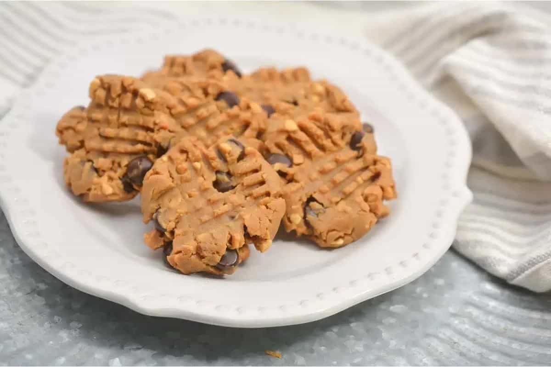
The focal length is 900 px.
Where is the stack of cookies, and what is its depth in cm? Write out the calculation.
Pixel: (226, 159)
Edge pixels: (55, 132), (391, 181)
Apparent span = √((391 - 55)² + (181 - 132)²) = 340 px
Physical span ≈ 15.0 cm
Distance = focal length × physical span / apparent span = 900 × 15.0 / 340 = 39.7 cm
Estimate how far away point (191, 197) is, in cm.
37.8
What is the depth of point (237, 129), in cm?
40.4
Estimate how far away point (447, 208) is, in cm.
40.1
